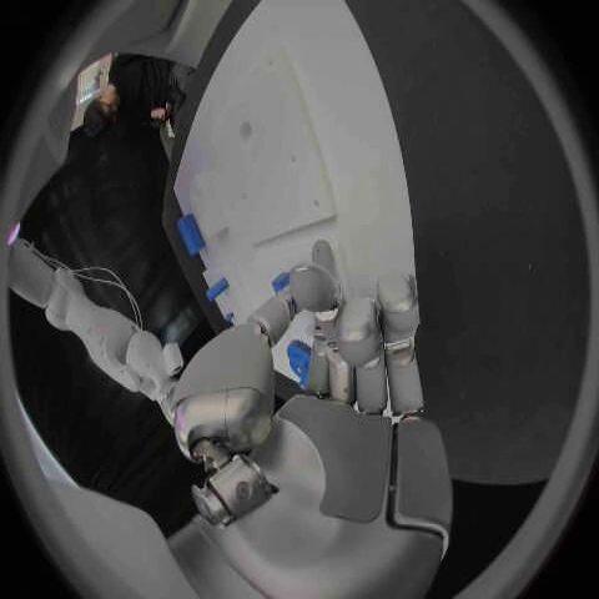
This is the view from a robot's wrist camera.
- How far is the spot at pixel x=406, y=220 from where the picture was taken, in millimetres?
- Approximately 90 millimetres
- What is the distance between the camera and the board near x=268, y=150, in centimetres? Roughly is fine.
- Approximately 11 centimetres
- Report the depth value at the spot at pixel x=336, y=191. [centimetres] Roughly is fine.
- Approximately 11 centimetres
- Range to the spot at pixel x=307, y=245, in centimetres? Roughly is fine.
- Approximately 14 centimetres
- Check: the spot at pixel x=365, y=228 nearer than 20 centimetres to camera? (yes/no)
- Yes
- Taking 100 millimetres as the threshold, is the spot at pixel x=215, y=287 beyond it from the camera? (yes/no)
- Yes
